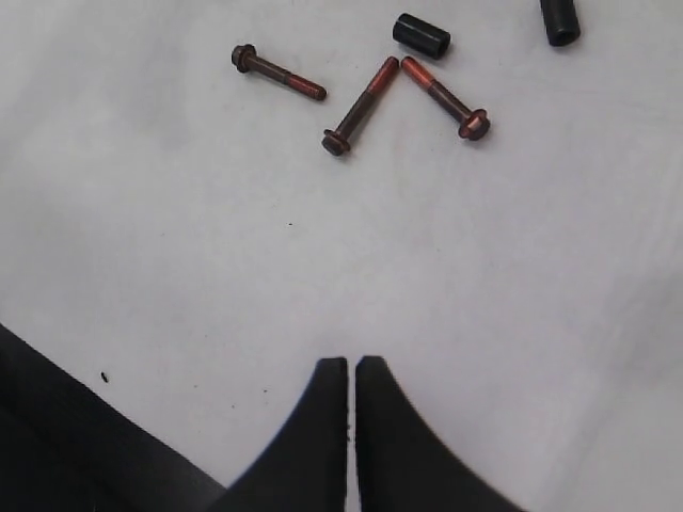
(1) distance from camera to the surface at <105, 110>?
(1) 10 inches
(2) 26 inches
(3) 16 inches
Solution: 3
(2) How far is the surface at <190, 275> from where the picture was taken?
(1) 14 inches
(2) 120 inches
(3) 29 inches
(4) 59 inches
Solution: 1
(3) Depth of the surface at <637, 179> from the viewer?
(1) 2 inches
(2) 5 inches
(3) 25 inches
(4) 11 inches
Solution: 4
(4) I'd like the distance from the camera to the surface at <395, 269>.
(1) 23 inches
(2) 13 inches
Solution: 2
(5) Along the viewing direction, how far away is the surface at <239, 242>?
(1) 4 inches
(2) 6 inches
(3) 14 inches
(4) 9 inches
Solution: 3
(6) Is the surface at <29, 354> nearer than 7 inches to the camera or not?
(1) No
(2) Yes
Solution: 1
(7) From where this photo was taken, how far away is the surface at <618, 224>?
(1) 18 inches
(2) 11 inches
(3) 30 inches
Solution: 2
(8) how far is the surface at <29, 354> from the surface at <105, 110> in real life
(1) 13 inches
(2) 7 inches
Solution: 2
